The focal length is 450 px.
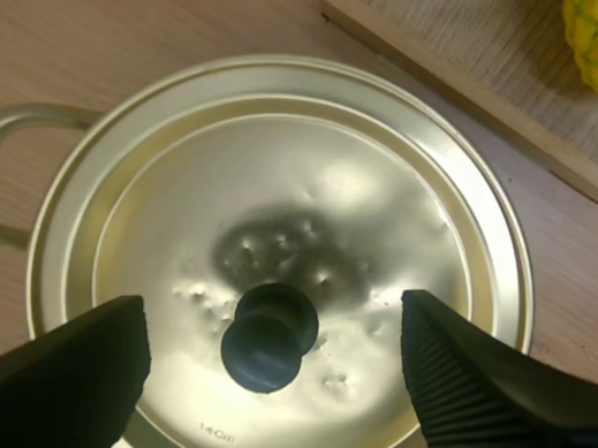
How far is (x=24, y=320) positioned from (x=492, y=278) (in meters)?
0.23

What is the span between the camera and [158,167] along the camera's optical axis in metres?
0.15

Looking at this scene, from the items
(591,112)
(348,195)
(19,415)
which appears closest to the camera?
(19,415)

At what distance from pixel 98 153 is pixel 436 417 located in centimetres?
12.3

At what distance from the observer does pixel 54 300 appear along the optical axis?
0.16 meters

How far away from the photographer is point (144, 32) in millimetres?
211

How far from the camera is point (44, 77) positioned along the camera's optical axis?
22.0cm

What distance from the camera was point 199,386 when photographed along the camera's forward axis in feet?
0.53

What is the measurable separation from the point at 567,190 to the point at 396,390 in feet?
0.43

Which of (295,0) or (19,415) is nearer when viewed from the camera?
(19,415)

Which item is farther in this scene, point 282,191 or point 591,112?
point 591,112

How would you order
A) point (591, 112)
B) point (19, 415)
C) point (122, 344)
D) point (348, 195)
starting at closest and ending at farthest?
point (19, 415) < point (122, 344) < point (348, 195) < point (591, 112)

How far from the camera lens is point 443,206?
5.73 inches

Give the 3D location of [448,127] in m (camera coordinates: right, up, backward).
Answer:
(0.046, 0.030, -0.135)

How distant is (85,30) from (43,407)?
0.19 meters

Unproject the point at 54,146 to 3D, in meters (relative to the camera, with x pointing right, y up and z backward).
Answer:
(-0.120, 0.038, -0.225)

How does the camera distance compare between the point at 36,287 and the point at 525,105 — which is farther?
the point at 525,105

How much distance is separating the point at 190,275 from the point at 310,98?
7.2cm

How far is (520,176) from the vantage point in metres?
0.21

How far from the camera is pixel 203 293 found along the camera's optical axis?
0.15 meters

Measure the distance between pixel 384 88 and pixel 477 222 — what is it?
53 millimetres

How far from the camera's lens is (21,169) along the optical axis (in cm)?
22.9

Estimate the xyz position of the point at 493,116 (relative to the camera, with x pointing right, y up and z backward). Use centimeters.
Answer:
(8.2, 4.5, -18.3)
